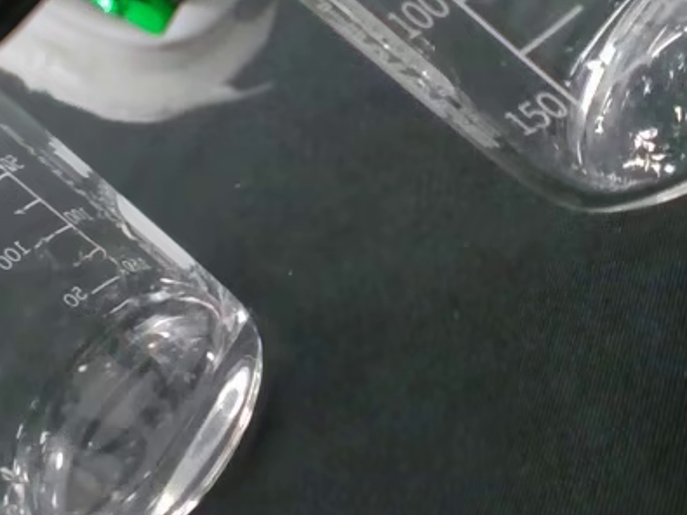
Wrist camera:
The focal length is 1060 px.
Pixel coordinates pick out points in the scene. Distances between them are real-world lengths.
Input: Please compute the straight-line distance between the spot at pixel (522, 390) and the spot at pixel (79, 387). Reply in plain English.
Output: The distance from the spot at pixel (522, 390) to the spot at pixel (79, 387) is 7.7 cm.
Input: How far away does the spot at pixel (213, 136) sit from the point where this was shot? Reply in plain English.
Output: The spot at pixel (213, 136) is at a depth of 29.5 cm.
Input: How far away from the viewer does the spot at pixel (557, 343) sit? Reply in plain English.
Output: From the lens, the spot at pixel (557, 343) is about 16.8 cm away.
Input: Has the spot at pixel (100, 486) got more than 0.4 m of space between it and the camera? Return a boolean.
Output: False
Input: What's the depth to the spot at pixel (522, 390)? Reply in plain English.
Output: The spot at pixel (522, 390) has a depth from the camera of 16.6 cm.
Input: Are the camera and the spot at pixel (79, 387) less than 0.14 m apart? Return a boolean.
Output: False
